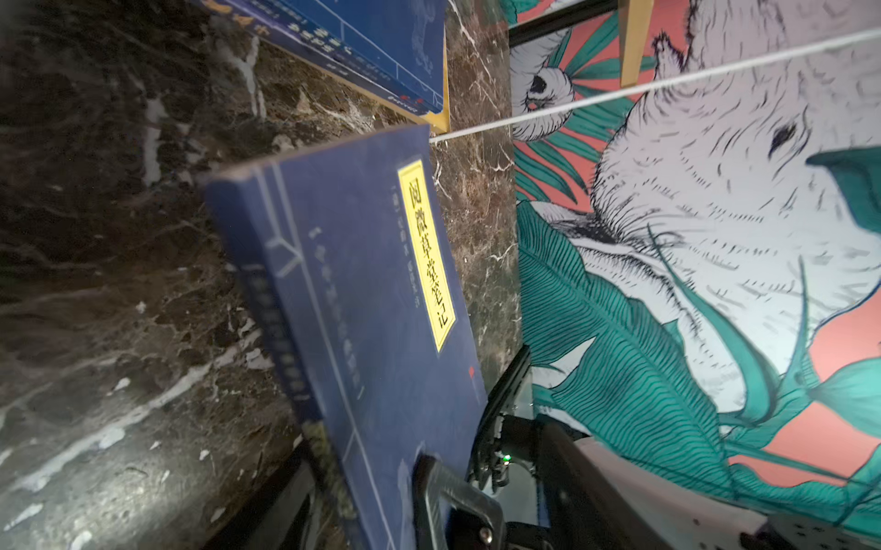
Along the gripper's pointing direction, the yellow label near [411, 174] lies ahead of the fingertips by 85 mm.
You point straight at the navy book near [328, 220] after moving 28 mm left and 59 mm up.
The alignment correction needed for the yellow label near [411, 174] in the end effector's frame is 8 mm left and 59 mm up.
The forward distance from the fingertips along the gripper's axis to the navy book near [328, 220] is 22 mm.
